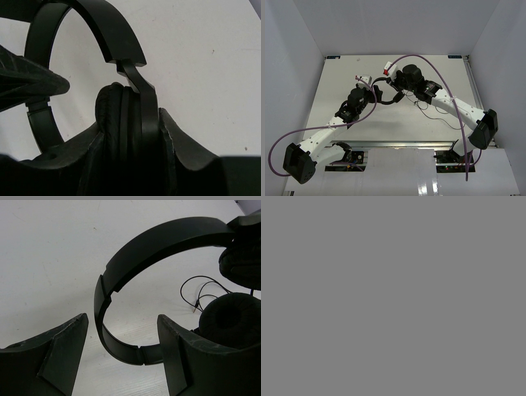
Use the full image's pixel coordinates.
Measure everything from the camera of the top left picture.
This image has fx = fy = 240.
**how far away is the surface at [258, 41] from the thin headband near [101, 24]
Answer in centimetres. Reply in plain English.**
The distance of the thin headband near [101, 24] from the surface at [258, 41] is about 50.7 centimetres.

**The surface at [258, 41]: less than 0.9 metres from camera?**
yes

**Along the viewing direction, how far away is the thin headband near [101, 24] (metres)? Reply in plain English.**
Along the camera's viewing axis, the thin headband near [101, 24] is 0.133 metres out.

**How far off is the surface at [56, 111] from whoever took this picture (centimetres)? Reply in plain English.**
From the lens, the surface at [56, 111] is about 39.4 centimetres away.

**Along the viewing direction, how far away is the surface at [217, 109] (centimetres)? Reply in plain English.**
Along the camera's viewing axis, the surface at [217, 109] is 46.6 centimetres out.

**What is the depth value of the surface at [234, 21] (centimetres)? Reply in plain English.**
The surface at [234, 21] lies at roughly 52.0 centimetres from the camera.

